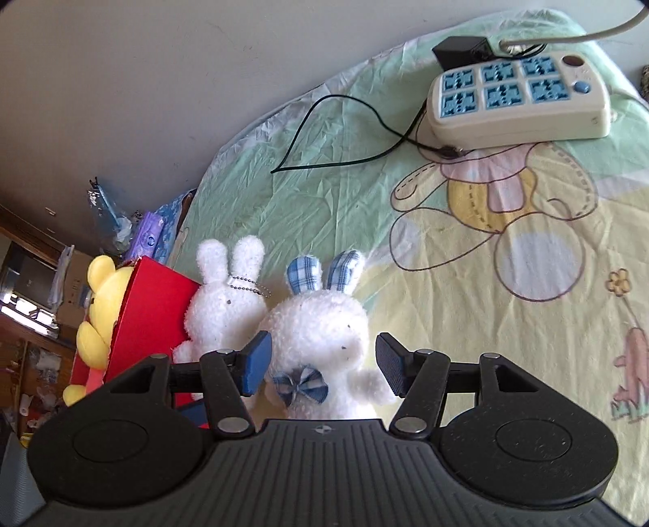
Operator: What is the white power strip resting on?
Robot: The patterned cloth
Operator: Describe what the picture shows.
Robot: A black gripper reaches toward two white plush rabbits beside a yellow plush and a red object, with a white power strip and a black cable on a pale green and yellow cartoon-print cloth.
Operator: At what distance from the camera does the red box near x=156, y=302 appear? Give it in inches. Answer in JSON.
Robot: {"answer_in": 10.1}
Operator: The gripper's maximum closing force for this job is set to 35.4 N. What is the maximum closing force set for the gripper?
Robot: The maximum closing force is set to 35.4 N.
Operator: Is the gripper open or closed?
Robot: The gripper is open.
